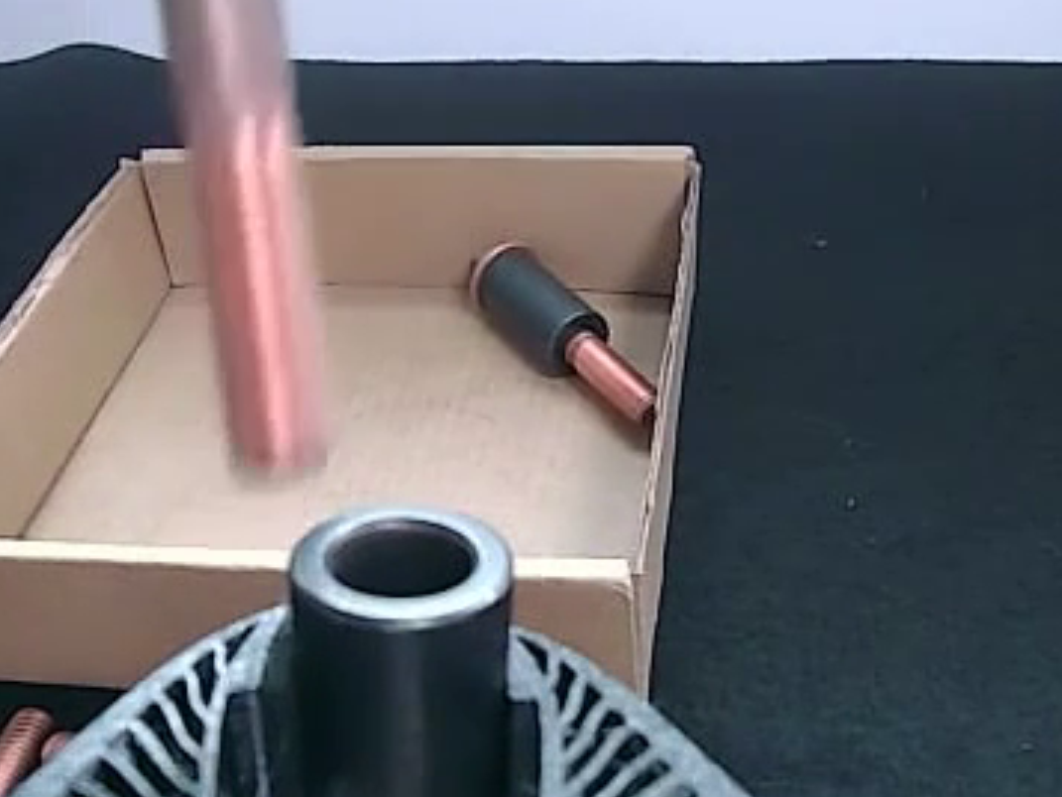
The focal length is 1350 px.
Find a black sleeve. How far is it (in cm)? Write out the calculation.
Pixel: (397, 750)
Endpoints: (295, 724), (507, 724)
Apparent size = 507 − 295 = 212 px
Physical size ≈ 1.9 cm
Depth = focal length × physical size ÷ apparent size = 1350 × 1.9 ÷ 212 = 12.1 cm
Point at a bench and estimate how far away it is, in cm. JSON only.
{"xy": [980, 643], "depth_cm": 27.2}
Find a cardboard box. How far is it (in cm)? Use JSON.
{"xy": [254, 566], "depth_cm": 24.8}
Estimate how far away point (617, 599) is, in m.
0.24
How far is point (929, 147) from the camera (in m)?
0.42
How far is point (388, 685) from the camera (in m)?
0.11
